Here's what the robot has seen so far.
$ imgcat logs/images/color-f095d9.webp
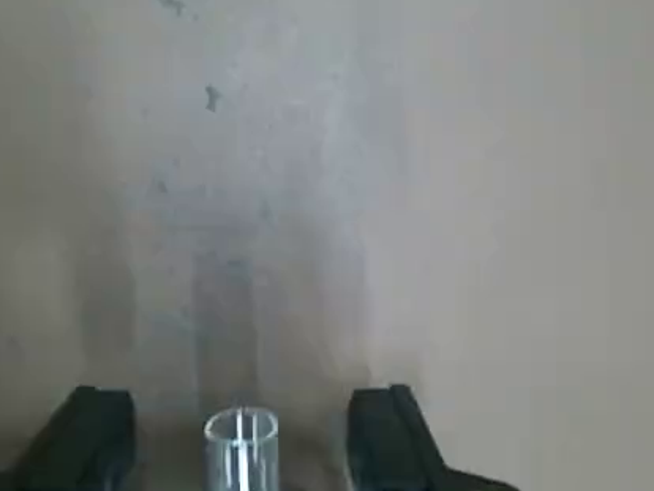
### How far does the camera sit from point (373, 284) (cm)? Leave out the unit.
19.6

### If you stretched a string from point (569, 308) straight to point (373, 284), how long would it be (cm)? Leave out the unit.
6.5

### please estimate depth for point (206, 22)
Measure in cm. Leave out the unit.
18.8

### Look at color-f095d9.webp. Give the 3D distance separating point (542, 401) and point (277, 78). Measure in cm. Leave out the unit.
13.4

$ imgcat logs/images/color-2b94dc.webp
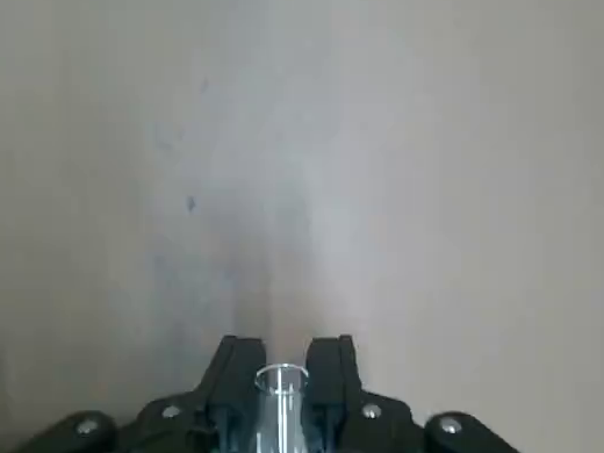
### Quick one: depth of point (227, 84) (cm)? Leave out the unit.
23.7

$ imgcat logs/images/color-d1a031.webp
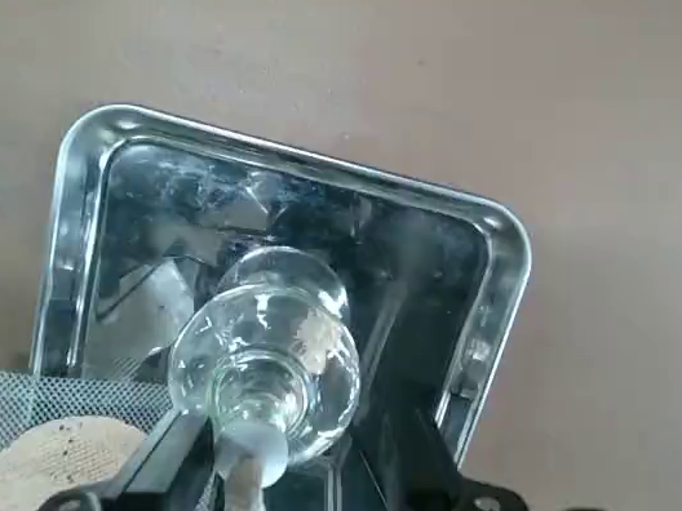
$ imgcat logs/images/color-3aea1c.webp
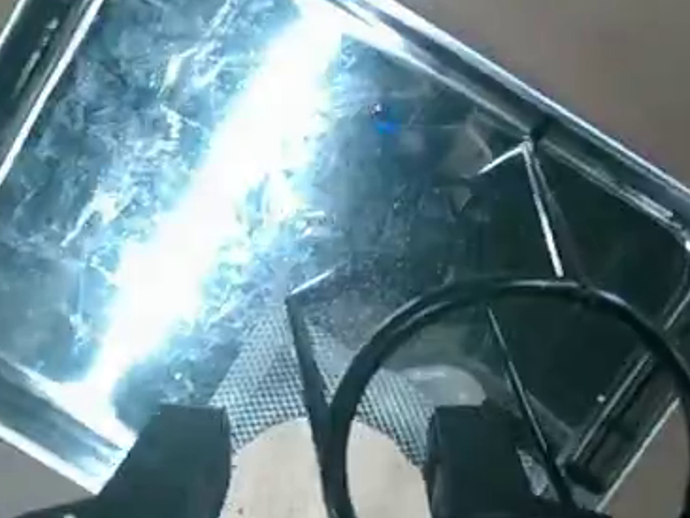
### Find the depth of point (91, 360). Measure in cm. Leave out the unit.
28.7

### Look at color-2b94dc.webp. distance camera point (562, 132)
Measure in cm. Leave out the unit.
24.7

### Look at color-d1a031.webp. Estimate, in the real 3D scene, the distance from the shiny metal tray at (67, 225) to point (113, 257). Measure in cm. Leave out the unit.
2.4

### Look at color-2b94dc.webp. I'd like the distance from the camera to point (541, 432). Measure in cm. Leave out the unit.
23.0

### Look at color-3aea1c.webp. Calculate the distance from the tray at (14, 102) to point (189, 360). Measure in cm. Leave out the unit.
11.5

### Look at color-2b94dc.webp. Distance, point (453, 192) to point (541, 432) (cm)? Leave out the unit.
13.4

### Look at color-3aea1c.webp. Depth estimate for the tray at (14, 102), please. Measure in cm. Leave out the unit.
26.7

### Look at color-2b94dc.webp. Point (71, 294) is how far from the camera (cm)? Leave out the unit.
22.2

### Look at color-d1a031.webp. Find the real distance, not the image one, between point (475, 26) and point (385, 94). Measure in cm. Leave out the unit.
4.8

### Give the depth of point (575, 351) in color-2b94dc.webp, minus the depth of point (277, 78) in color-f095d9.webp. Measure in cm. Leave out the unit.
4.5

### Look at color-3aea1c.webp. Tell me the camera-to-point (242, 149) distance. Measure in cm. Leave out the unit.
26.8

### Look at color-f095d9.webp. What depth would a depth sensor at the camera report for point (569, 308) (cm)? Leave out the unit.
20.4

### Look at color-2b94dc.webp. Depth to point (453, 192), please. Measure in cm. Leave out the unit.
23.9

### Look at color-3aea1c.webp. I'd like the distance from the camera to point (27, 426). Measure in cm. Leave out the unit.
28.1

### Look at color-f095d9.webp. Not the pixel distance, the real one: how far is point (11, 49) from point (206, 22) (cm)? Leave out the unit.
6.1

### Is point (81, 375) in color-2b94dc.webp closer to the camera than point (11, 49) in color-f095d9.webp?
No

